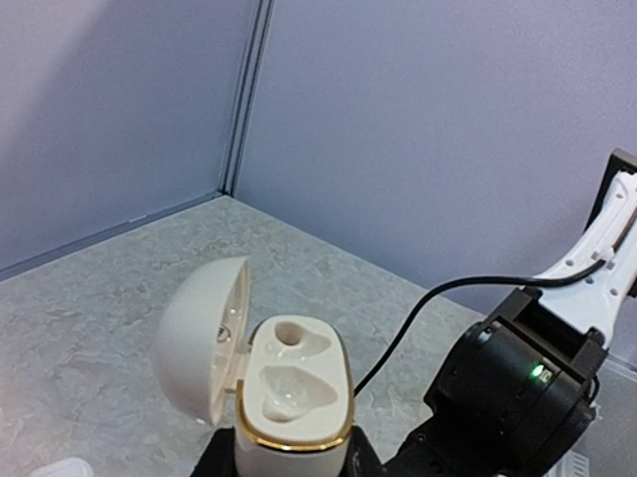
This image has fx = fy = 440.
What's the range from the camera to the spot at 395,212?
roughly 87.5 centimetres

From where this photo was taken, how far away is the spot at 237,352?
roughly 9.2 centimetres

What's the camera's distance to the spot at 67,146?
roughly 58.2 centimetres

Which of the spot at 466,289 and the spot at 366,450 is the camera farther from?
the spot at 466,289

